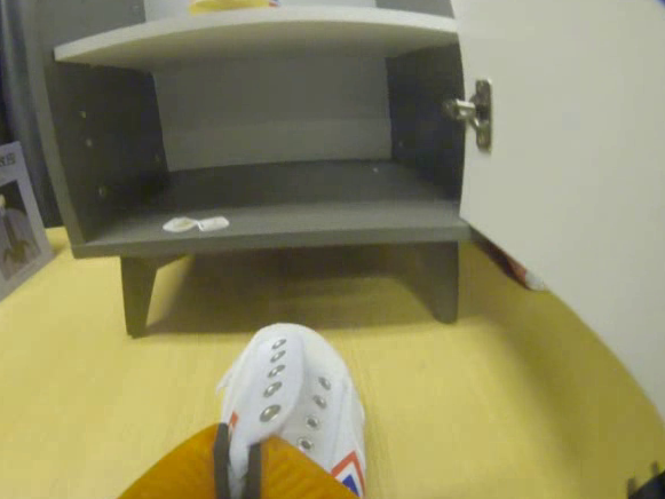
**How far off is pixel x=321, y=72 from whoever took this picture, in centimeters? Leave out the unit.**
47.4

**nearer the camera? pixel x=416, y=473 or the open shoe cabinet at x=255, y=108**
pixel x=416, y=473

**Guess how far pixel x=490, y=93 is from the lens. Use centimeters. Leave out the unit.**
22.2

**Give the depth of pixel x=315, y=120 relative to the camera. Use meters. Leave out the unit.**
0.511

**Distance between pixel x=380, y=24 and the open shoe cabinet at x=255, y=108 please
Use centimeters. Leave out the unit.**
29.2

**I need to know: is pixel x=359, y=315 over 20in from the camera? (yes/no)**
No

